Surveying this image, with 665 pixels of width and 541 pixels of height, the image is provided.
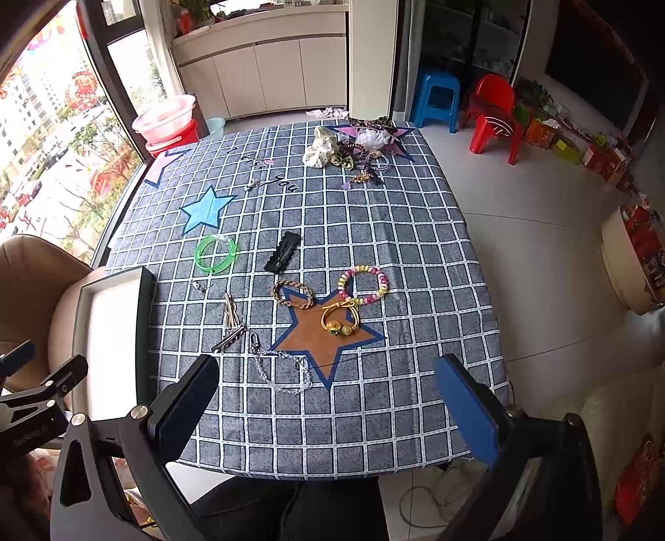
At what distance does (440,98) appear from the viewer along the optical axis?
4.224 feet

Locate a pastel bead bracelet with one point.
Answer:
(364, 286)

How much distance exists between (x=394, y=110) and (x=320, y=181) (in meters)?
1.442

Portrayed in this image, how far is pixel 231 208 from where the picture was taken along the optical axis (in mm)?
461

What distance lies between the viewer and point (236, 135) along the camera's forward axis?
58.5 cm

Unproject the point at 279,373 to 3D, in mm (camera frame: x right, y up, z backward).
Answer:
(-62, -121, -328)

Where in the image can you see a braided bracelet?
(292,294)

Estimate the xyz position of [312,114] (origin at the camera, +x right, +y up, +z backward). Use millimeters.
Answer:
(-94, 1215, -1547)

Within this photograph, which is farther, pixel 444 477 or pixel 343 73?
pixel 343 73

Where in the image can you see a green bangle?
(216, 252)

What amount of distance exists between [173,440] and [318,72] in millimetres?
1880

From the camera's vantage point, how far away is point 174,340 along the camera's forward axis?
0.350 m

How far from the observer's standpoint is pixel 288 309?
0.367 m

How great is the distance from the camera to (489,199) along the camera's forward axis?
3.842 ft

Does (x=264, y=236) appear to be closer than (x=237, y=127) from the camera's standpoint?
Yes

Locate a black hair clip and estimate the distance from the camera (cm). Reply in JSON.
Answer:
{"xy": [284, 250], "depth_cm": 40.7}

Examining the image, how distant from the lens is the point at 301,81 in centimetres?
132.3

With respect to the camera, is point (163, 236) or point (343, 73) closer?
point (163, 236)

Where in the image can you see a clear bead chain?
(282, 370)

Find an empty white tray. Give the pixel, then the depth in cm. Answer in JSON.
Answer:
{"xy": [112, 341], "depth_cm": 34.4}

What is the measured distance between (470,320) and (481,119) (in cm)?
158.9

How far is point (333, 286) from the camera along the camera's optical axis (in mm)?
380

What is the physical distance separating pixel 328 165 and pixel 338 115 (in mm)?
1393
